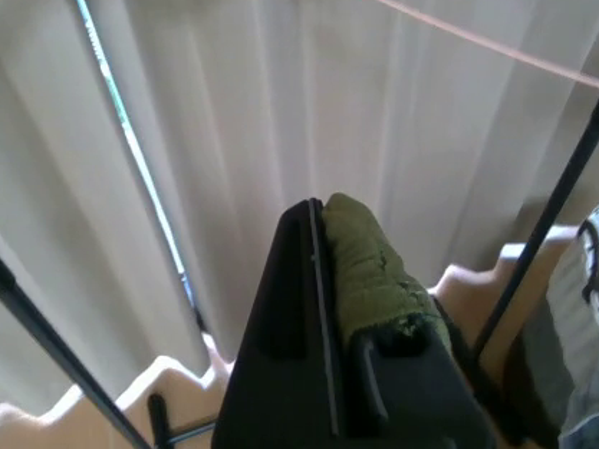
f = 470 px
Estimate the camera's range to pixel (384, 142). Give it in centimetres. I'd estimate 77 cm.
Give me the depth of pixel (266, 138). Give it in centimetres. Around 69 cm.
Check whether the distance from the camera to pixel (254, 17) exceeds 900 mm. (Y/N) N
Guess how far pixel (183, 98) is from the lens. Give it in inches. Around 25 in.
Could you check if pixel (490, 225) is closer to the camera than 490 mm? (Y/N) N
